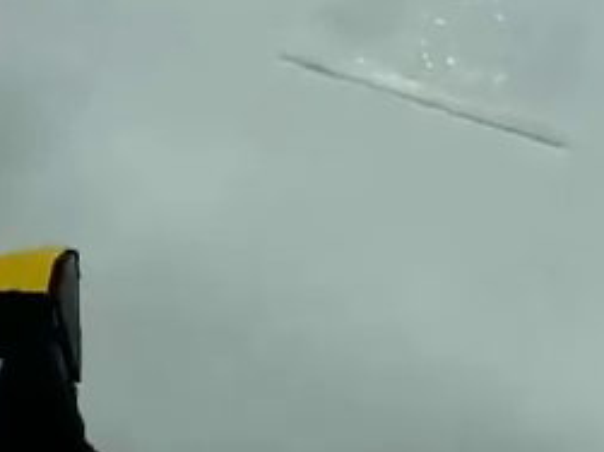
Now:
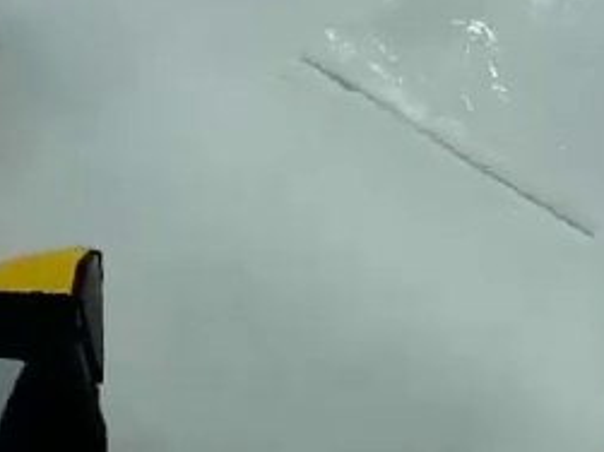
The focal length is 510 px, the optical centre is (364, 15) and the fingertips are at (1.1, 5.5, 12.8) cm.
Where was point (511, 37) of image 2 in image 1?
[452, 12]
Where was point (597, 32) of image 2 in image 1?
[529, 0]
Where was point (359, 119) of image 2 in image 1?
[338, 93]
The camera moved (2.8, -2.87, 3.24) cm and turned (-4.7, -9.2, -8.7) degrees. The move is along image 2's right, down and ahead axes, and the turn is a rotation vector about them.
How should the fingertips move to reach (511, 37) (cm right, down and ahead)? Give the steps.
Match in image 1: (452, 12)
Lens distortion: small
With the camera's turn undone = (452, 12) rotated by (4.7, 9.2, 8.7) degrees = (542, -10)
Shift in y = -10 - 37 = -47 px
Pixels from centre = -10 - 15 = -25 px
Depth = (focal length * move down - pixels from centre * move ahead) / shift = (510 * (-2.87) - (-25) * 3.24) / (-47) = (-1463.7 - (-81)) / (-47) = -1382.7 / (-47) = 29.4 cm
Right of the camera: about 8.7 cm
Down from the camera: about 1.3 cm
From the fingertips = (right, down, depth) - fingertips = (8.7, 1.3, 29.4) - (1.1, 5.5, 12.8) = (7.6, -4.2, 16.6) cm
Between the fingers? no
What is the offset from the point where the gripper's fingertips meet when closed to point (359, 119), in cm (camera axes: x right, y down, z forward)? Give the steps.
Match in image 1: (338, 93)
Lens distortion: small
With the camera's turn undone = (338, 93) rotated by (4.7, 9.2, 8.7) degrees = (411, 52)
Shift in y = 52 - 119 = -67 px
Pixels from centre = 52 - 15 = 37 px
Depth = (focal length * move down - pixels from centre * move ahead) / shift = (510 * (-2.87) - 37 * 3.24) / (-67) = (-1463.7 - 119.88) / (-67) = -1583.58 / (-67) = 23.6 cm
Right of the camera = (x - centre x) * depth / focal length = (359 - 364) * 23.6 / 510 = -0.2 cm
Down from the camera = (y - centre y) * depth / focal length = (119 - 15) * 23.6 / 510 = 4.8 cm
From the fingertips = (right, down, depth) - fingertips = (-0.2, 4.8, 23.6) - (1.1, 5.5, 12.8) = (-1.3, -0.7, 10.8) cm
Between the fingers? no
